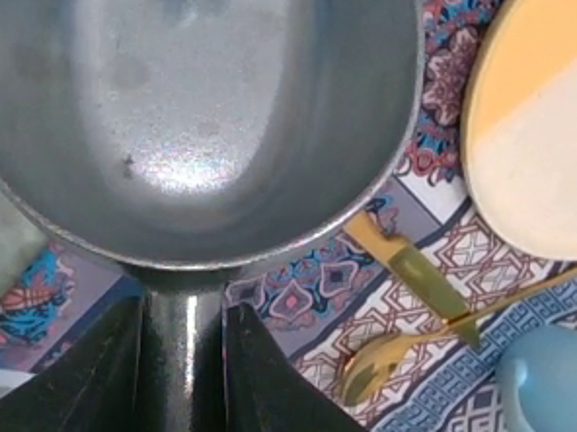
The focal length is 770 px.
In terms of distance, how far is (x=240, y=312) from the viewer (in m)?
0.133

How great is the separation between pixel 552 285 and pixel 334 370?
142mm

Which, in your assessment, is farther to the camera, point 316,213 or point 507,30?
point 507,30

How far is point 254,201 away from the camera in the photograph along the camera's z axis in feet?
0.483

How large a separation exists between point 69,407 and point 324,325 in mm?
339

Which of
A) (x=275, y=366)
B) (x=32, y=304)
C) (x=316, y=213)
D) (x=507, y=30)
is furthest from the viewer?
(x=507, y=30)

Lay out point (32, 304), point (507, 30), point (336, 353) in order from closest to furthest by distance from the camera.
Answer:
point (32, 304), point (507, 30), point (336, 353)

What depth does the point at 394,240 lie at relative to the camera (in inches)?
16.02

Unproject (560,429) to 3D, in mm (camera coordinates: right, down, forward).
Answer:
(149, 118, 437)

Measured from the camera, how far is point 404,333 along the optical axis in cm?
44.7

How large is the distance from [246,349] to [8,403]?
36 mm

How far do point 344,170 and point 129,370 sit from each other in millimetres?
54

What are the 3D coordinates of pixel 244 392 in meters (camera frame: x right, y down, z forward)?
(-0.006, 0.022, 0.096)

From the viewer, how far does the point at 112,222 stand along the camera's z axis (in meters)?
0.134

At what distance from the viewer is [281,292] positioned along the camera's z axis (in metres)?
0.399

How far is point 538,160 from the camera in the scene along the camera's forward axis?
0.405 m

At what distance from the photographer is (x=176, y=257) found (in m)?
0.123

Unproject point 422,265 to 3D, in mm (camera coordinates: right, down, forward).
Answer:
(71, 27, 424)

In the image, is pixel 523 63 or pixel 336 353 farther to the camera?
pixel 336 353

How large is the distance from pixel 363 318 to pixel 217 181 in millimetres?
291

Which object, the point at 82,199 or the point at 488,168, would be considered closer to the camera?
the point at 82,199

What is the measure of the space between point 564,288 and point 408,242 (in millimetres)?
125

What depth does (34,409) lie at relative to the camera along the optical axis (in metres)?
0.087
